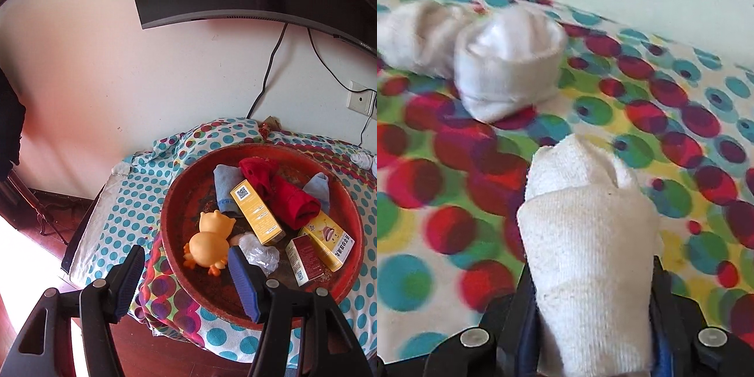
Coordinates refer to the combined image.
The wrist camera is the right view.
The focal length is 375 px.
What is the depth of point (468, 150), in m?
0.177
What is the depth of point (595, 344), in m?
0.075
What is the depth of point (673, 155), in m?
0.213
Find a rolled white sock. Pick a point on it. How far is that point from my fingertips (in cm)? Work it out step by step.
Where the fingertips would meet: at (596, 275), depth: about 12.9 cm
Rolled white sock: at (588, 252), depth: about 8.8 cm
Forward = object depth - fingertip depth = 8.8 - 12.9 = -4.1 cm
Right of the fingertips: about -0.2 cm
Down from the fingertips: about -1.7 cm
Distance = sqrt(forward^2 + right^2 + down^2) = sqrt((-4.1)^2 + (-0.2)^2 + (-1.7)^2) = 4.4 cm
